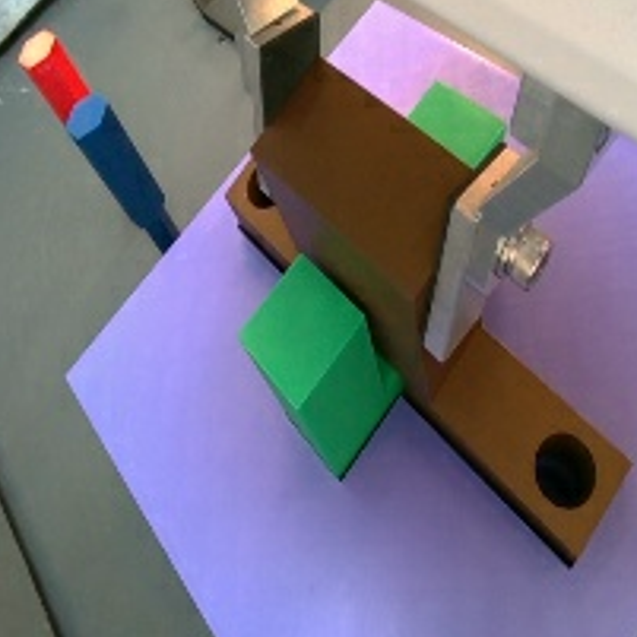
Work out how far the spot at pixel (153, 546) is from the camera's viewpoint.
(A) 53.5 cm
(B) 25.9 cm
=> B
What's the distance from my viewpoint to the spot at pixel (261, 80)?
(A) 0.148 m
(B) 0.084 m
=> A
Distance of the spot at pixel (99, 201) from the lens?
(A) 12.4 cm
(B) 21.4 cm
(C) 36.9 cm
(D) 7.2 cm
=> C
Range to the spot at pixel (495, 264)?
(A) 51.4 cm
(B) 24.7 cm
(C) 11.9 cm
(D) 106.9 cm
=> C
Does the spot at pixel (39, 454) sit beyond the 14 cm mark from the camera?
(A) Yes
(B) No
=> A
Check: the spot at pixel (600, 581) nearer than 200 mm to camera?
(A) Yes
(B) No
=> A
